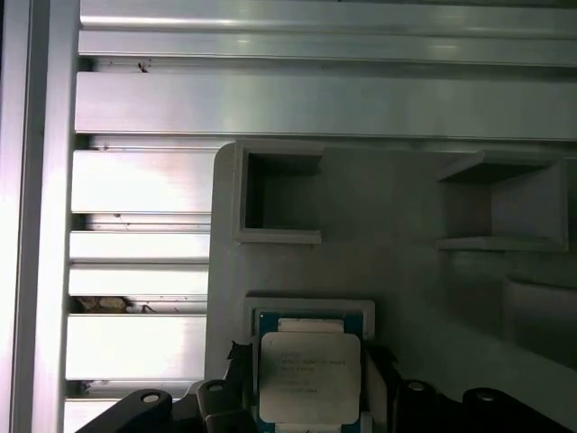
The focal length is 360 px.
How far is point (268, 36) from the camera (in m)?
0.181
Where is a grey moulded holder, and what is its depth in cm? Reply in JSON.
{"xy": [503, 198], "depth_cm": 16.2}
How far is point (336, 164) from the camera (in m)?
0.171
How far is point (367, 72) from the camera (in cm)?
18.3
